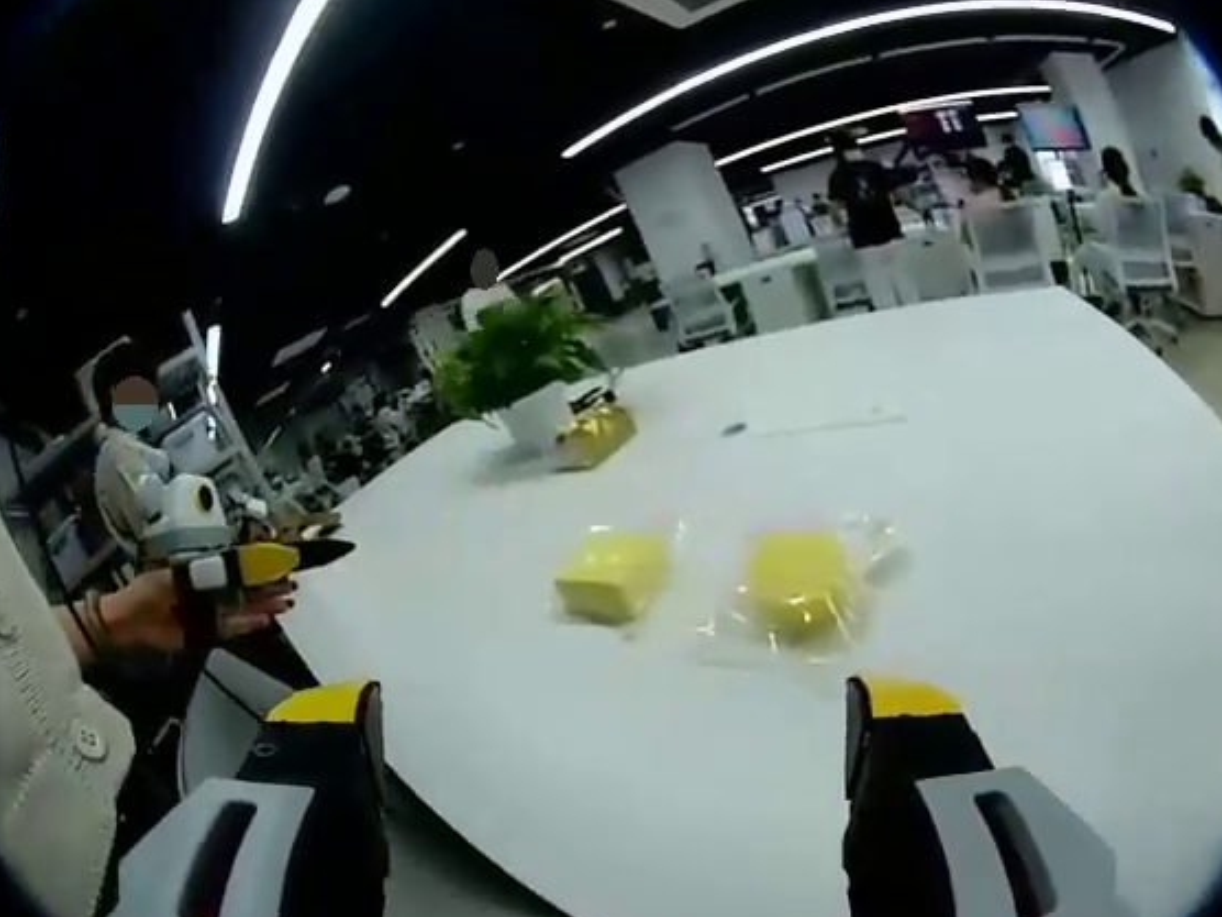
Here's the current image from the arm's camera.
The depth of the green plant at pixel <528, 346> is 887 millimetres.
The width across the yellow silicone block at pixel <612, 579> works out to 102 millimetres.
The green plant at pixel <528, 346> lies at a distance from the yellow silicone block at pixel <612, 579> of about 627 millimetres.
